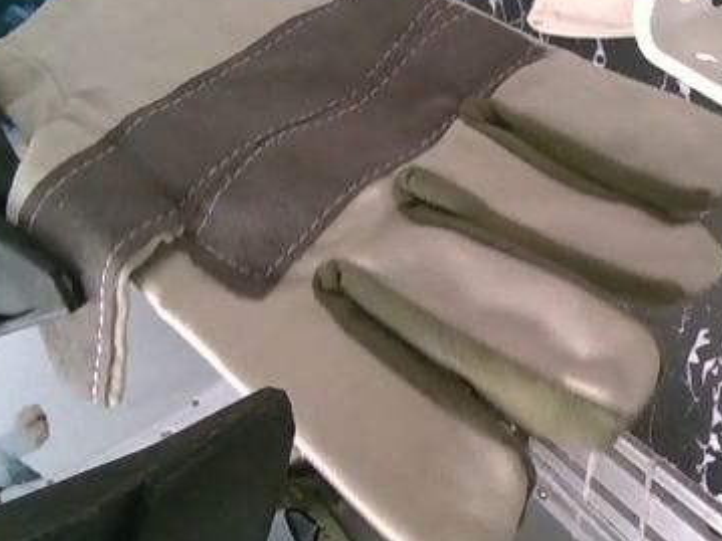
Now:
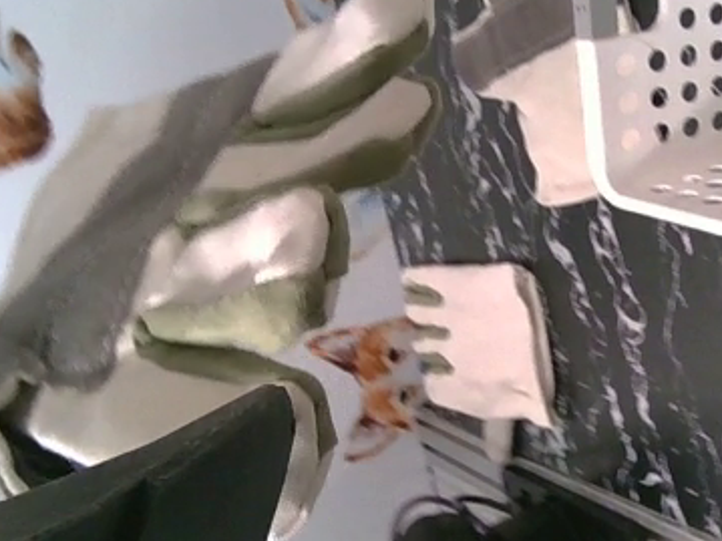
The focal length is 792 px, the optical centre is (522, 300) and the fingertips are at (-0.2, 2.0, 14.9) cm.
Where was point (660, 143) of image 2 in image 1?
[714, 6]
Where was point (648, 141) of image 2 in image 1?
[703, 0]
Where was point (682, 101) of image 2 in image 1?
out of view
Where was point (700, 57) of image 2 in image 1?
out of view
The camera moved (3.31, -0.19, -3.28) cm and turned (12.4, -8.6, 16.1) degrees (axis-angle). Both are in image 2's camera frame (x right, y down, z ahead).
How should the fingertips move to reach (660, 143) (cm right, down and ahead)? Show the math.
In image 1: (714, 6)
Lens distortion: small
With the camera's turn undone = (714, 6) rotated by (-12.4, 8.6, -16.1) degrees = (763, 123)
Disparity in x = 763 − 660 = 103 px
Pixels from centre = 763 − 522 = 241 px
Depth = (focal length × move right − pixels from centre × move ahead) ÷ disparity = (792 × 3.31 − 241 × (-3.28)) ÷ 103 = (2621.52 − (-790.48)) ÷ 103 = 3412 ÷ 103 = 33.1 cm
Right of the camera = (x − centre x) × depth ÷ focal length = (660 − 522) × 33.1 ÷ 792 = 5.8 cm
Down from the camera = (y − centre y) × depth ÷ focal length = (143 − 300) × 33.1 ÷ 792 = -6.6 cm
Offset = (right, down, depth) − fingertips = (5.8, -6.6, 33.1) − (-0.2, 2.0, 14.9) = (6.0, -8.6, 18.2) cm
Would closing now pinch that exact spot? no
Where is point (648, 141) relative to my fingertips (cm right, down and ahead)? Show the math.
In image 1: (703, 0)
Lens distortion: small
With the camera's turn undone = (703, 0) rotated by (-12.4, 8.6, -16.1) degrees = (750, 122)
Disparity in x = 750 − 648 = 102 px
Pixels from centre = 750 − 522 = 228 px
Depth = (focal length × move right − pixels from centre × move ahead) ÷ disparity = (792 × 3.31 − 228 × (-3.28)) ÷ 102 = (2621.52 − (-747.84)) ÷ 102 = 3369.36 ÷ 102 = 33.0 cm
Right of the camera = (x − centre x) × depth ÷ focal length = (648 − 522) × 33.0 ÷ 792 = 5.2 cm
Down from the camera = (y − centre y) × depth ÷ focal length = (141 − 300) × 33.0 ÷ 792 = -6.6 cm
Offset = (right, down, depth) − fingertips = (5.2, -6.6, 33.0) − (-0.2, 2.0, 14.9) = (5.4, -8.6, 18.1) cm
Would closing now pinch that exact spot? no
